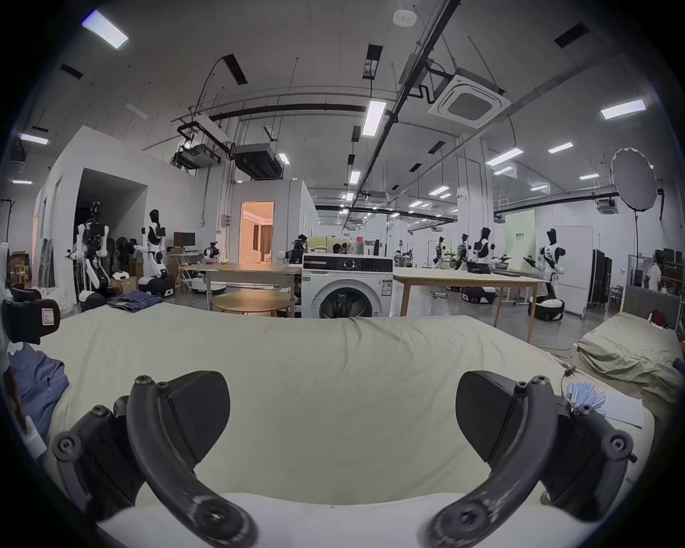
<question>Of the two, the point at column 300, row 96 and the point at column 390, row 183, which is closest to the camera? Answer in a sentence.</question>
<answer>The point at column 300, row 96 is nearer.</answer>
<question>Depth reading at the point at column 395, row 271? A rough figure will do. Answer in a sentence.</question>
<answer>The point at column 395, row 271 sits about 5 ft away.</answer>
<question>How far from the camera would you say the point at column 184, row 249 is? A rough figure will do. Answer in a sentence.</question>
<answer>I'd estimate 14 ft.</answer>
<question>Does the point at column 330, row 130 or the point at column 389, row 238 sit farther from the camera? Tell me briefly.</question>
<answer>Farther: the point at column 389, row 238</answer>
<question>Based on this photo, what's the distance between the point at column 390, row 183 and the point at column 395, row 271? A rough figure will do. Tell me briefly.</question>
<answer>Looks like 28 ft.</answer>
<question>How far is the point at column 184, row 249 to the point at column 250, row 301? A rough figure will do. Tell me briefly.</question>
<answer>Close to 14 ft.</answer>
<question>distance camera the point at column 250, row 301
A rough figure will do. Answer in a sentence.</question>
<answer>The depth is 5 ft.</answer>
